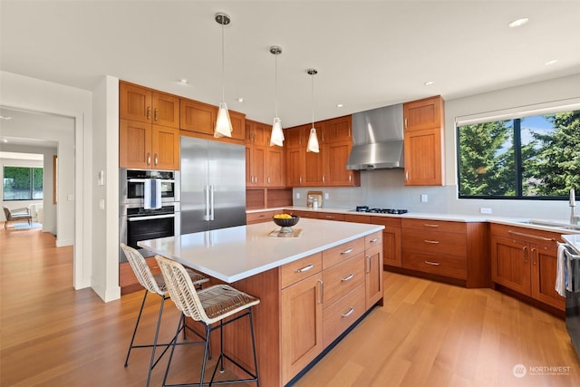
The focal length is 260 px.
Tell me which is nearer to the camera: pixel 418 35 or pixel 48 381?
pixel 48 381

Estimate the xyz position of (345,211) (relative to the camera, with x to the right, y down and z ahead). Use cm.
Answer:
(93, 30, 428)

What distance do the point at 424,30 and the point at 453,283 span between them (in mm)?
2915

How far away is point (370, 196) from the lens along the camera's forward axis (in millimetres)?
4539

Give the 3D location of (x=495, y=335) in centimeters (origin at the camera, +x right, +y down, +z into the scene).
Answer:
(170, 118, 213)

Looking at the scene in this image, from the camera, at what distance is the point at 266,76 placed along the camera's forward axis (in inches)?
114

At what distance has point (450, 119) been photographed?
12.1 ft

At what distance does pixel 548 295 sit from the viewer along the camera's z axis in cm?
243

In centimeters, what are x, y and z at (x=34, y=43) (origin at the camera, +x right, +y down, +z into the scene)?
(-217, -128, 219)

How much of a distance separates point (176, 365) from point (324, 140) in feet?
13.1

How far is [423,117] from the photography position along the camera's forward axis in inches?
146

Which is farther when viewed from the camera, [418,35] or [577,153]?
[577,153]

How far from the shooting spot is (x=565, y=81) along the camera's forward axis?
2.92m

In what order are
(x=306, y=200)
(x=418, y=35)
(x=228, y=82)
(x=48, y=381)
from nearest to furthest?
(x=48, y=381) < (x=418, y=35) < (x=228, y=82) < (x=306, y=200)

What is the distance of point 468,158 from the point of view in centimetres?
372

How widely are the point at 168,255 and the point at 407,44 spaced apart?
101 inches

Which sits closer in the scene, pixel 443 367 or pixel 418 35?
pixel 443 367

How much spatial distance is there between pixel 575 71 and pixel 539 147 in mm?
854

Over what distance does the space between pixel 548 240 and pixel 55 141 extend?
8.34 metres

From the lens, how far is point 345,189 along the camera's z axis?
488cm

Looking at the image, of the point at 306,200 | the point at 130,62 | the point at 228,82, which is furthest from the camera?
the point at 306,200

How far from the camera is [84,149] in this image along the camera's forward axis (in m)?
3.25

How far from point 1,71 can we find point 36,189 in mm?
9634
